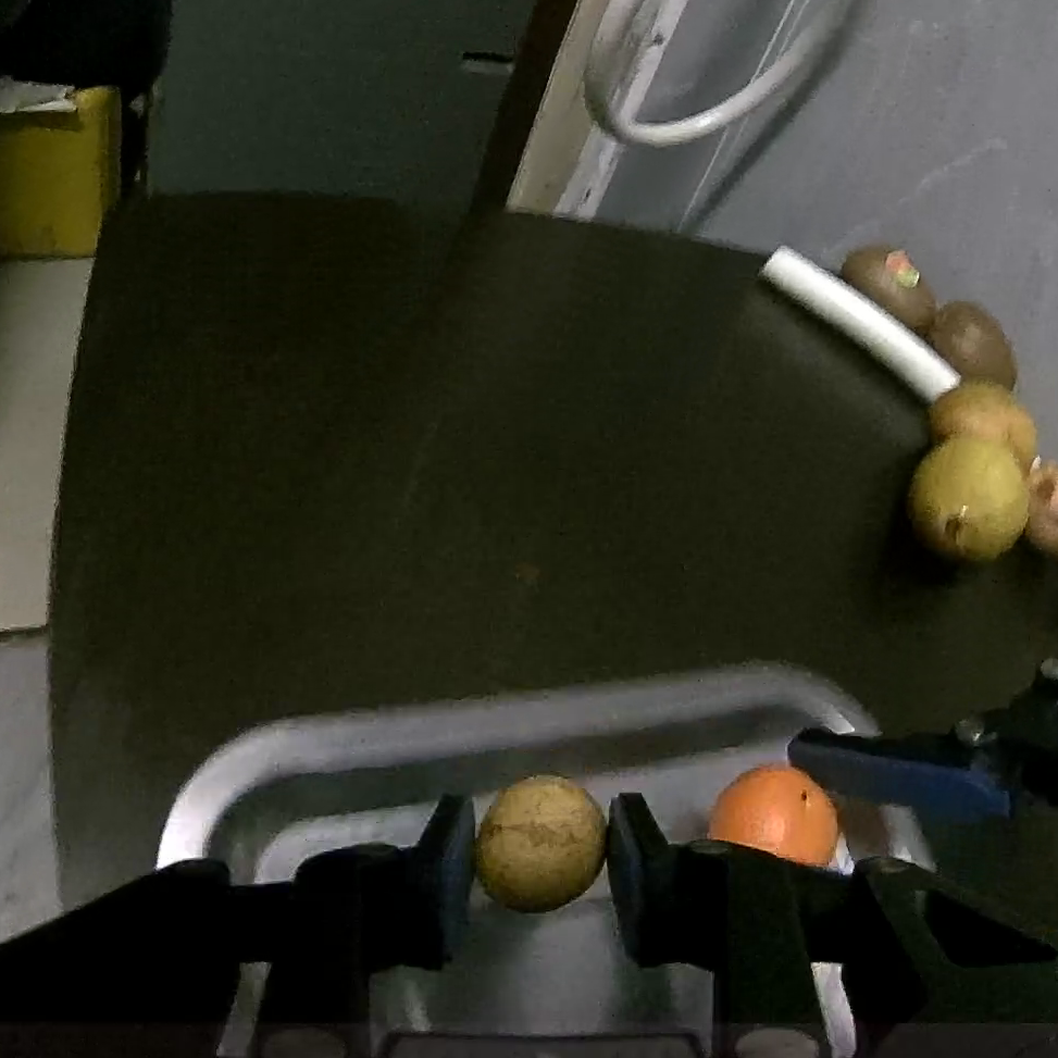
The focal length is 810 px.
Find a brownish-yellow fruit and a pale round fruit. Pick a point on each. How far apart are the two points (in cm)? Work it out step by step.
Brownish-yellow fruit: at (970, 492), depth ≈ 29.3 cm
Pale round fruit: at (542, 835), depth ≈ 13.7 cm
Difference in the image plane ≈ 19.4 cm
Depth difference = 29.3 - 13.7 = 15.6 cm
Straight-line distance = sqrt(difference in the image plane^2 + depth difference^2) = sqrt(19.4^2 + 15.6^2) = 24.9 cm
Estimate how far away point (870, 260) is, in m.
0.415
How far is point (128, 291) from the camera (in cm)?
26.7
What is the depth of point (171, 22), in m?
0.665
